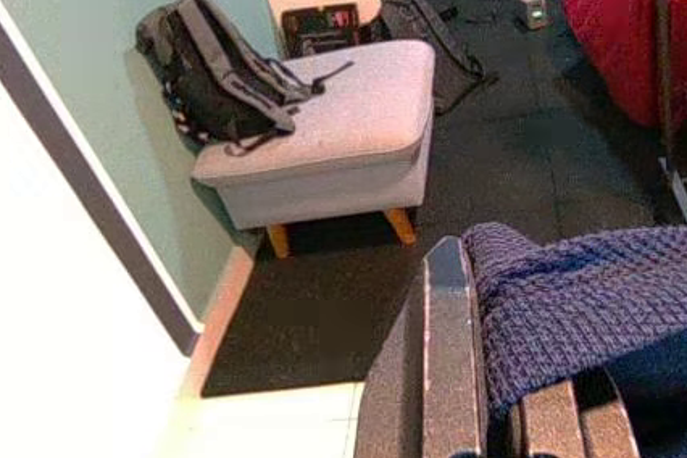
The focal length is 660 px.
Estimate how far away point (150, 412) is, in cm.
110.4
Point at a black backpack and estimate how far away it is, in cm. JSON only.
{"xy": [215, 81], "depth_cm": 126.6}
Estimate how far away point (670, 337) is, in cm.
7.8
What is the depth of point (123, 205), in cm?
112.5
